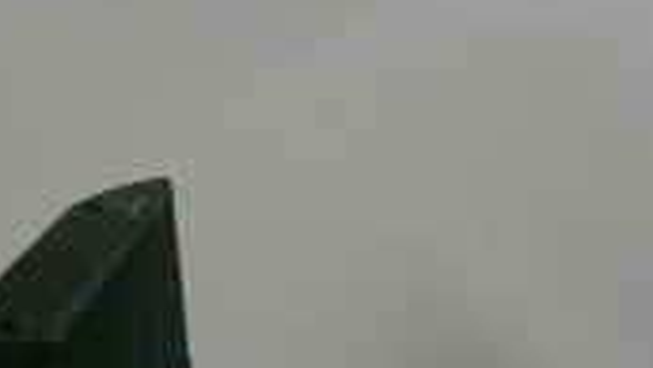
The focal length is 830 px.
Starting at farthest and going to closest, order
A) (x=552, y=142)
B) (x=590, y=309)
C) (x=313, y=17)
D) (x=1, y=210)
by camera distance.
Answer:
(x=313, y=17), (x=1, y=210), (x=552, y=142), (x=590, y=309)

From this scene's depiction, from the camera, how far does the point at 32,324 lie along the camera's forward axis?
0.07m

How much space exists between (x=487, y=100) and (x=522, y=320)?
0.06 m

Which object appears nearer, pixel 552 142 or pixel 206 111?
pixel 552 142

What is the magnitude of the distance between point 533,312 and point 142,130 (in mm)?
111

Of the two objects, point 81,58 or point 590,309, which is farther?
point 81,58

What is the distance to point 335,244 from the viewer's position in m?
0.18

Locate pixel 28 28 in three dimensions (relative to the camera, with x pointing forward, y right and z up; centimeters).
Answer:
(25.3, -8.7, 4.5)

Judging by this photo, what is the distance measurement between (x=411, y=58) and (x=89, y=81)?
89mm

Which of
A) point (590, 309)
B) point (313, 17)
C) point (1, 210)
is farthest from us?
point (313, 17)

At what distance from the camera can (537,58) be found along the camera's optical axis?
0.20m

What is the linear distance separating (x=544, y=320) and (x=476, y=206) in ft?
0.10

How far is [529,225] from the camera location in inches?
6.79

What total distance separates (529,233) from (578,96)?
41 millimetres

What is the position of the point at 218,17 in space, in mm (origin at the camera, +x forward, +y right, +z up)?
(239, -30, 46)

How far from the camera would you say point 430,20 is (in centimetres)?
22.0

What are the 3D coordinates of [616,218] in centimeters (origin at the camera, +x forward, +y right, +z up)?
(16.9, 6.1, -0.7)

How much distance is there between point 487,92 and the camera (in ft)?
0.65

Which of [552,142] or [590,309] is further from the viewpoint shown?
[552,142]

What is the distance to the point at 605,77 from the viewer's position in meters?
0.19

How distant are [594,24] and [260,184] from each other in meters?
0.09

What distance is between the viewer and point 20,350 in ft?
0.23

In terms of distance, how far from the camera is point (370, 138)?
0.20 meters
